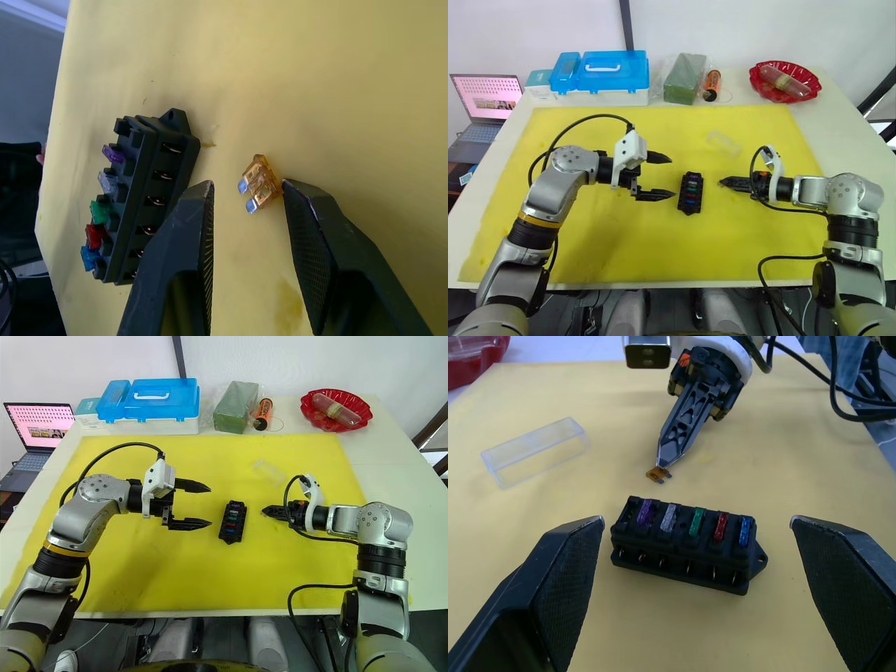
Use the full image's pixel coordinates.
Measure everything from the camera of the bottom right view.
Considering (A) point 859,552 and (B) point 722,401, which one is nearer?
(A) point 859,552

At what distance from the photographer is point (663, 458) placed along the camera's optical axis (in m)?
0.23

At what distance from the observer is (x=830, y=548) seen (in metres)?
0.08

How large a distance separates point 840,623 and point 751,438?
23.1cm

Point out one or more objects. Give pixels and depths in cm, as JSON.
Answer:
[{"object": "fuse box", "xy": [686, 545], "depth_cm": 16.4}]

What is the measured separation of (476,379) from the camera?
42.3 centimetres

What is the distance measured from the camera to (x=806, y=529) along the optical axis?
93 mm

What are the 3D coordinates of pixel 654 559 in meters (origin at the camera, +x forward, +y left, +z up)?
(0.180, 0.012, -0.036)

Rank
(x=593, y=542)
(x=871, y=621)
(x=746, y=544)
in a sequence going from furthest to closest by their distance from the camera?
(x=746, y=544), (x=593, y=542), (x=871, y=621)

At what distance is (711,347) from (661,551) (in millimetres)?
177

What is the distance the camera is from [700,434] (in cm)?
28.8

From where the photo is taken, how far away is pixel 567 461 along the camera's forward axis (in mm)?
273

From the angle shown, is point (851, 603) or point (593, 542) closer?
point (851, 603)

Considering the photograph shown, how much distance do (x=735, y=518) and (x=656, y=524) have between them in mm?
50

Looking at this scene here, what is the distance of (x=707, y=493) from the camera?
0.23 meters

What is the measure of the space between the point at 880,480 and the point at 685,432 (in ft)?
0.56

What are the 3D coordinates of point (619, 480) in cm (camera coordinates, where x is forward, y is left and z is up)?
(24.8, 4.8, 2.2)

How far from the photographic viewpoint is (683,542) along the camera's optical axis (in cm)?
16.5
